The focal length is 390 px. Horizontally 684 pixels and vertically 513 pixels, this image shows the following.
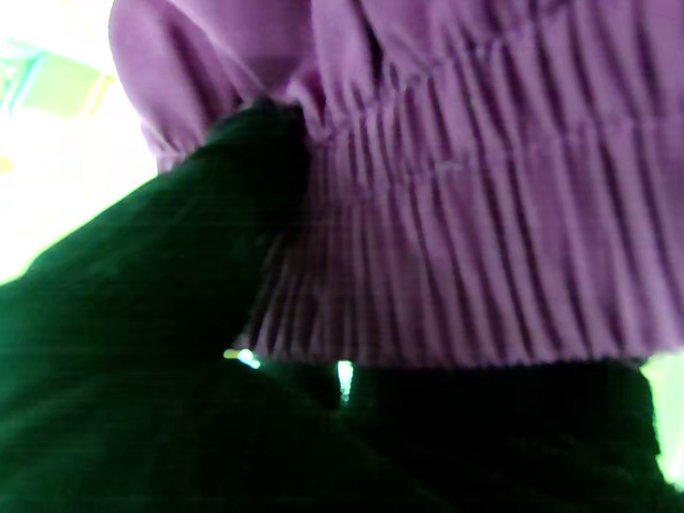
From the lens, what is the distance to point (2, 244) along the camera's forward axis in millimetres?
519

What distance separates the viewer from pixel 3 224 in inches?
20.77

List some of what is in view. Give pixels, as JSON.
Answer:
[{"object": "gathered elastic waistband", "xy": [529, 214]}]

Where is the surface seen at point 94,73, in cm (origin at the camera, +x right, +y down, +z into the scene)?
(-35.2, -26.2, 58.9)

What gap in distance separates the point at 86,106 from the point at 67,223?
0.176 m

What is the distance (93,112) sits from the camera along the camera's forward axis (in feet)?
1.912

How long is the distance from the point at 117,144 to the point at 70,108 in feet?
0.277

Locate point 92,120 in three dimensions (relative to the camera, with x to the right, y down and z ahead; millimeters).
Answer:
(-348, -191, 580)

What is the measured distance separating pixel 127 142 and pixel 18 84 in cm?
17.3

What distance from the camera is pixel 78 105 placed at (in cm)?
58.3

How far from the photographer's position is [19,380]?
0.187ft

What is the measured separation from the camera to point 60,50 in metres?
0.487

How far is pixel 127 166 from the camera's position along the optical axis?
565 mm

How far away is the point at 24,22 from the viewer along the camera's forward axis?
437 mm
